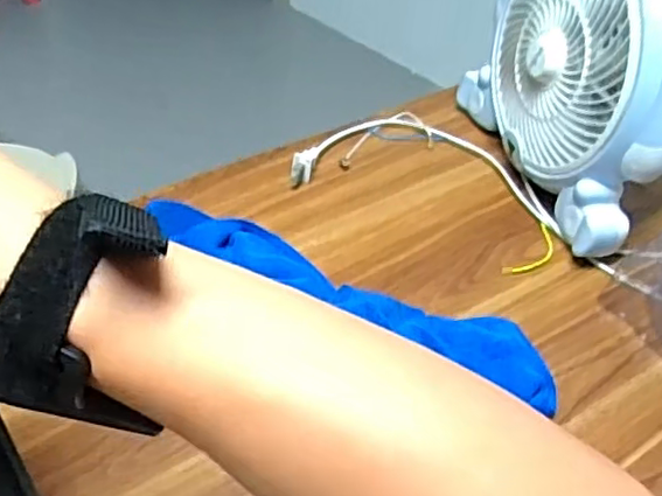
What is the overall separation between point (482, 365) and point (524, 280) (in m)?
0.128

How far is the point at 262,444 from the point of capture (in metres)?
0.204

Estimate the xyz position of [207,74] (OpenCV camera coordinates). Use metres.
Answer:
(-0.449, -0.633, 2.765)

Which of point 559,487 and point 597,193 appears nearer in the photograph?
point 559,487

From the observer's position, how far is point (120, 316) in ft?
0.679

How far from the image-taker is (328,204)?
65.8 centimetres

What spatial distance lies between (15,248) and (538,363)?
15.86 inches

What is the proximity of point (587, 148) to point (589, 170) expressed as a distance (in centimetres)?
1.8

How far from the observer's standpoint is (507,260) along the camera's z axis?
2.028ft

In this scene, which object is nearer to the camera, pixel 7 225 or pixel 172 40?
pixel 7 225

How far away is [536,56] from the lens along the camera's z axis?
0.620 m

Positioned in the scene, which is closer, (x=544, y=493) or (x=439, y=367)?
(x=544, y=493)

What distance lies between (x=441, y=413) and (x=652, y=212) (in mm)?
572

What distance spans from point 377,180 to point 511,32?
182 mm

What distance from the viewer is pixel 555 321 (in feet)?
1.879

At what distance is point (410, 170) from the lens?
704 mm

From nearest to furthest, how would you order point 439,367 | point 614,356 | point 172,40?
point 439,367 < point 614,356 < point 172,40

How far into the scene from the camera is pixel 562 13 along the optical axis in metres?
0.604

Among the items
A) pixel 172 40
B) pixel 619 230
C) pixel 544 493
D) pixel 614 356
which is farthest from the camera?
pixel 172 40

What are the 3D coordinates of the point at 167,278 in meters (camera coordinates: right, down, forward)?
(-0.047, 0.009, 0.213)

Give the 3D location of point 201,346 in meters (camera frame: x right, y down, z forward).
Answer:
(-0.036, 0.028, 0.204)

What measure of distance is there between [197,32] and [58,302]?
8.777ft

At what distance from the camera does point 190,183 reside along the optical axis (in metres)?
0.670
